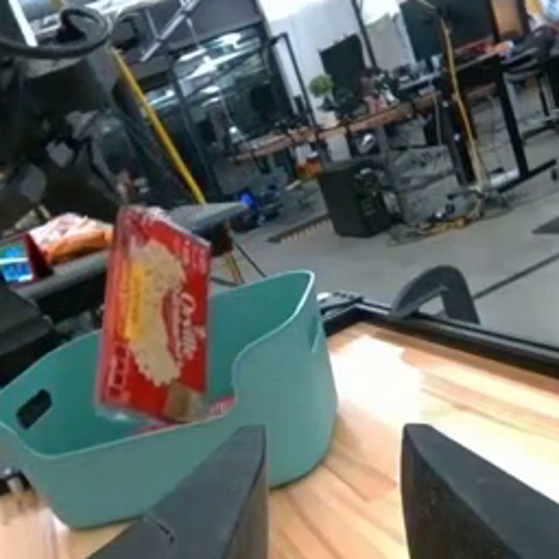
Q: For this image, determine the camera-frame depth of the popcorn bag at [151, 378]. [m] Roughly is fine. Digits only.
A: 0.51
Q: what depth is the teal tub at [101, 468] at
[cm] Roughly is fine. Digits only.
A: 49
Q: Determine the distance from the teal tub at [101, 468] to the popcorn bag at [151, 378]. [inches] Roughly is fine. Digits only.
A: 3
